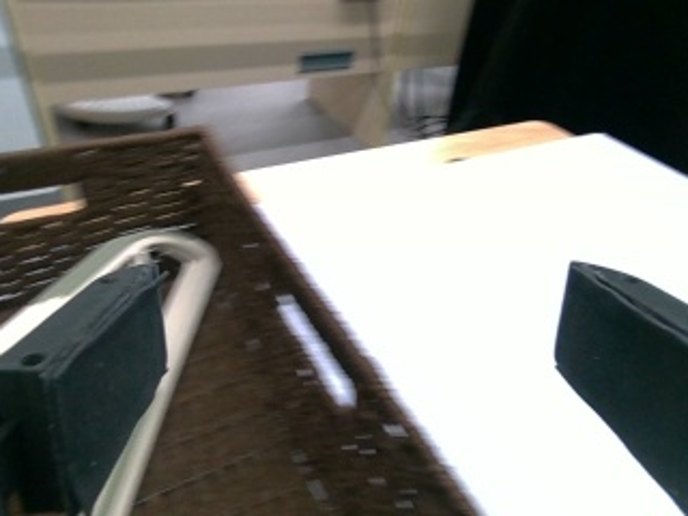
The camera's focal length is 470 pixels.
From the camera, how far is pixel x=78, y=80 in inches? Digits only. 48.1
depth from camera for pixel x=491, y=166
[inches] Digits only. 23.7
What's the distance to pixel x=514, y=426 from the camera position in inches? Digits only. 12.2
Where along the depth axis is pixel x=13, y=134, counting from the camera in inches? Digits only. 46.1
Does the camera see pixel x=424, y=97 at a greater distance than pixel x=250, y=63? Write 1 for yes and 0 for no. 1
